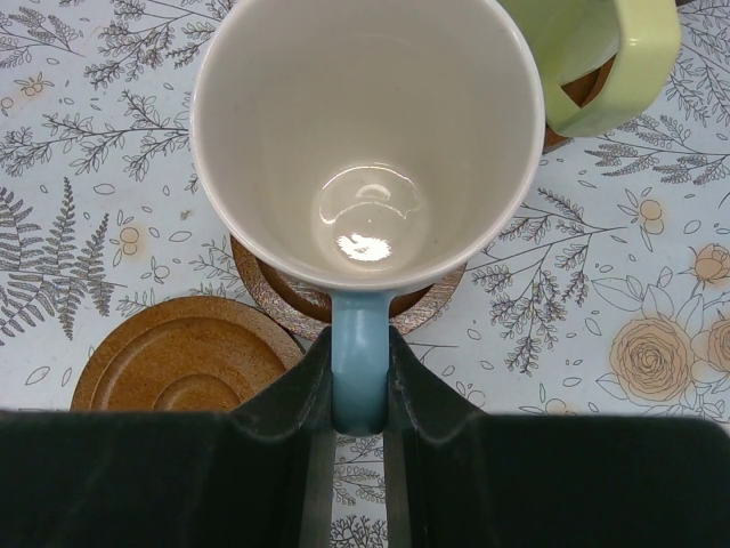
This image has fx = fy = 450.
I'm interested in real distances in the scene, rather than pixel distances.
The distance separating pixel [61, 357] and pixel [446, 164] is roughly 19cm.
Measured from the camera, pixel [61, 357] is 21cm away.
As for pixel [446, 164] and pixel [399, 336], the farther away is pixel [446, 164].
Pixel [643, 161] appears at a camera distance of 22cm.
